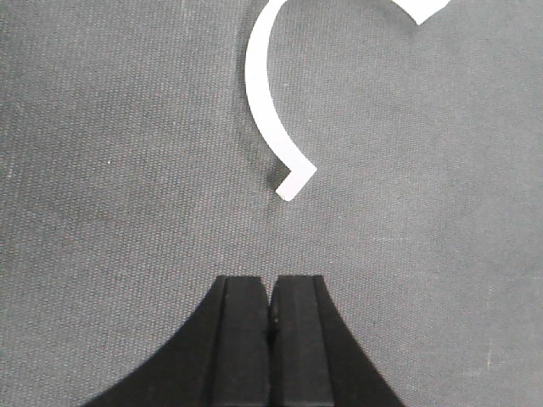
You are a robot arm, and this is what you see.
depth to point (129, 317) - 23 cm.
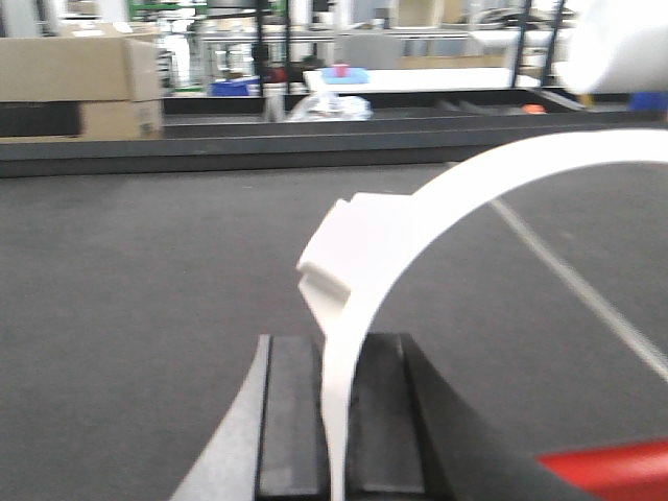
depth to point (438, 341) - 63 cm.
